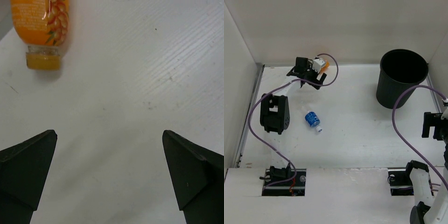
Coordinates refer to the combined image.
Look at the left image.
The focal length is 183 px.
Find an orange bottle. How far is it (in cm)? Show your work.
Pixel: (45, 23)
Edges: (18, 35), (66, 35)
Size in the image = 66 - 18 = 48 px
Real size ≈ 5.1 cm
Distance = focal length × real size / size in the image = 183 × 5.1 / 48 = 19.4 cm
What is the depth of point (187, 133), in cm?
22.4
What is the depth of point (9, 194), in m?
0.084
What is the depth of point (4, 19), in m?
0.258
